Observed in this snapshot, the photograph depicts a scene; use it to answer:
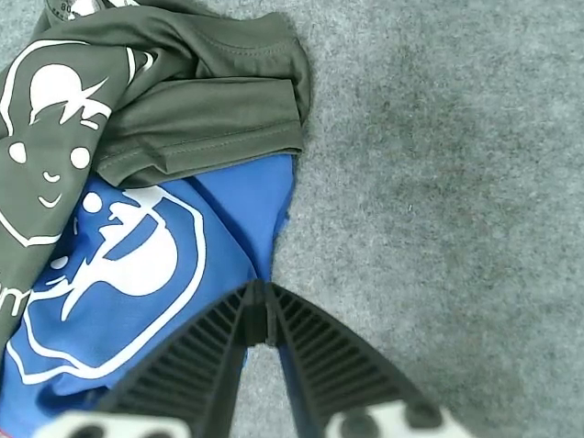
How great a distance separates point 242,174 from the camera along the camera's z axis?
235 mm

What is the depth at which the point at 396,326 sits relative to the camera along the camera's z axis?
25.7 centimetres

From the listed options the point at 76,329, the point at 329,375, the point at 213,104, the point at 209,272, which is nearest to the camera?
the point at 329,375

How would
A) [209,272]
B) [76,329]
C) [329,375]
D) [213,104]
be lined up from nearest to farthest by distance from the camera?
[329,375], [76,329], [209,272], [213,104]

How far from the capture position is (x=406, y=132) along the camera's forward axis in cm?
25.3

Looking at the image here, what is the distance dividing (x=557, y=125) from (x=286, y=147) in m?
0.162

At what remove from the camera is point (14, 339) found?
0.194 metres

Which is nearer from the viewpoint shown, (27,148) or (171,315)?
(171,315)

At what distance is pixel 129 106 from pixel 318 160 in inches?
4.43

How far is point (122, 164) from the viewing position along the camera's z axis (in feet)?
0.715

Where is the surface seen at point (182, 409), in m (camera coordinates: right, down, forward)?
(-0.021, 0.037, 0.080)

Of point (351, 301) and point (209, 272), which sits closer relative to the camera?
point (209, 272)

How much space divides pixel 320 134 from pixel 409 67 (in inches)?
2.62

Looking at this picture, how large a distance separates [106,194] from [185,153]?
0.045m

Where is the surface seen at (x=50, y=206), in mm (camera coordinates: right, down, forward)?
(-125, -7, 216)

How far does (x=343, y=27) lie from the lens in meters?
0.255

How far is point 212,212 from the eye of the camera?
22.8cm

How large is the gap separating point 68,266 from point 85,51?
120mm

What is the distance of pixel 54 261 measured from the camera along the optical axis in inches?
8.74

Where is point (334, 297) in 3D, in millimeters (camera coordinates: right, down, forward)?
(27, 49, 259)

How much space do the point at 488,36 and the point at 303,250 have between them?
0.169 metres

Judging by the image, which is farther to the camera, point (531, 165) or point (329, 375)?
point (531, 165)

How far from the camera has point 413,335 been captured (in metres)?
0.257
